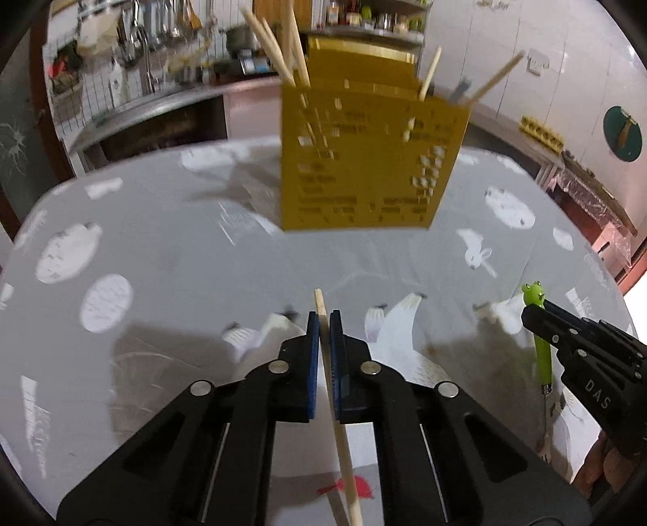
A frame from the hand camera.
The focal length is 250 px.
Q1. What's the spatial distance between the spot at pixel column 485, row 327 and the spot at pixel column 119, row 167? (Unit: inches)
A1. 20.9

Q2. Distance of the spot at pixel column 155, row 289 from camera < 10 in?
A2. Yes

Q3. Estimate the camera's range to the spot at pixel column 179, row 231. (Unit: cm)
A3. 21.0

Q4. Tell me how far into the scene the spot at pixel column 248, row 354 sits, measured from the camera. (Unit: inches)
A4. 5.8

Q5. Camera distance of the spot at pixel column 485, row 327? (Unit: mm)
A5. 168

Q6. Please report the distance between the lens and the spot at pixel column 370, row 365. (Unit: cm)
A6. 7.1

